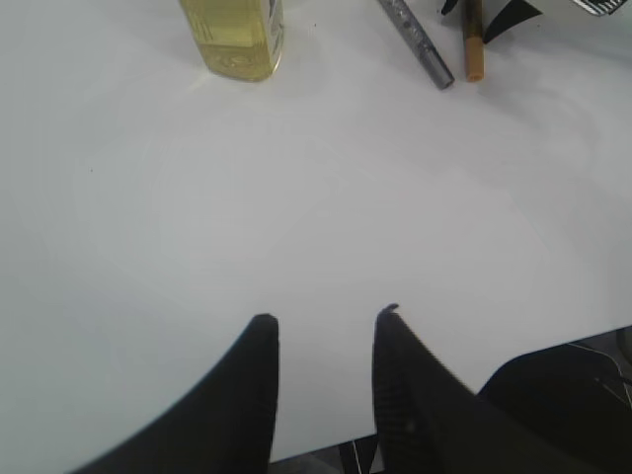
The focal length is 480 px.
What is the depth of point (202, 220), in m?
0.36
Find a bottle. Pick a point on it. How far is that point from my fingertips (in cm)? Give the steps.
Where the fingertips would meet: at (325, 348), depth ≈ 12.0 cm
Bottle: at (237, 36), depth ≈ 33.2 cm
Forward = object depth − fingertip depth = 33.2 − 12.0 = 21.2 cm
Right of the fingertips ≈ -5.6 cm
Down from the fingertips ≈ -15.7 cm
Total distance = √(forward² + right² + down²) = √(21.2² + (-5.6)² + (-15.7)²) = 27.0 cm
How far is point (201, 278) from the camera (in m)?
0.35
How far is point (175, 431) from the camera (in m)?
0.07
